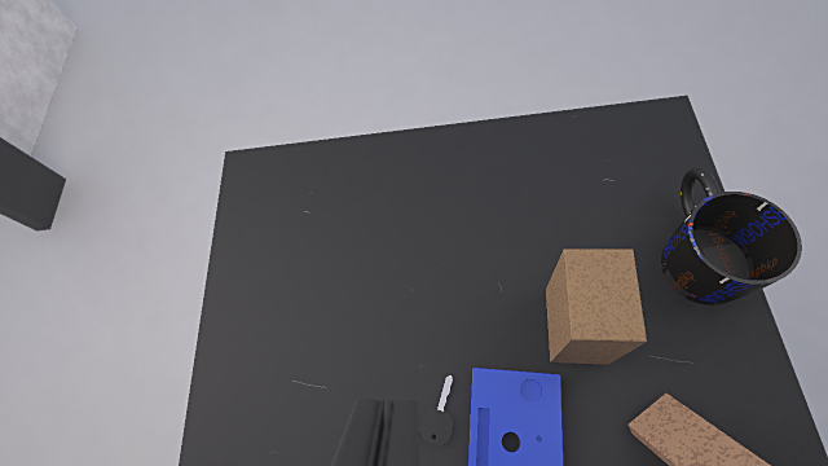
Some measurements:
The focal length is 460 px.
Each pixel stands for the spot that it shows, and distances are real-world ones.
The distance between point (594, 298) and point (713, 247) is 17.4 centimetres.
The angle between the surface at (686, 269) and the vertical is 2°.
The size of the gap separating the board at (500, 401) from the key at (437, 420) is 1.4 centimetres.
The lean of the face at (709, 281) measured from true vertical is 1°.
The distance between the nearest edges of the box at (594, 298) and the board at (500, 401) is 1.1 centimetres.
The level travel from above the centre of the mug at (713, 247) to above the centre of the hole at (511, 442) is 23.0 centimetres.
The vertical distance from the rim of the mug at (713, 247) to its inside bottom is 6.1 centimetres.
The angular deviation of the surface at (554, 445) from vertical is 90°.
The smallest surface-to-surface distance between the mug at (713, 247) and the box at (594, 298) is 5.5 centimetres.
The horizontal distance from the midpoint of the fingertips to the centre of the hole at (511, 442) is 4.7 centimetres.
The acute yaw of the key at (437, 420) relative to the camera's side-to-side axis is 72°.
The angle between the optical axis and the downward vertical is 25°.
